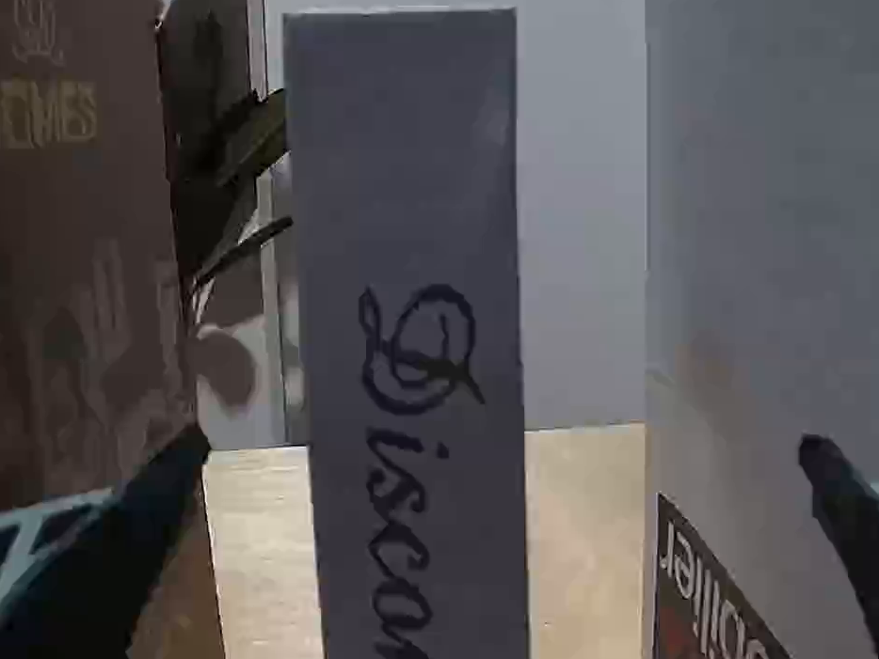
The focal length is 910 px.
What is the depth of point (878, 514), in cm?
9.5
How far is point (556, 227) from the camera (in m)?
1.696
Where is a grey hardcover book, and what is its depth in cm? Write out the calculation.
Location: (401, 99)
Edge pixels: (320, 594), (526, 589)
Apparent span = √((526 - 320)² + (594 - 589)²) = 206 px
Actual span ≈ 2.9 cm
Depth = focal length · actual span / apparent span = 910 · 2.9 / 206 = 12.8 cm
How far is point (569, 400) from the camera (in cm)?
174.4
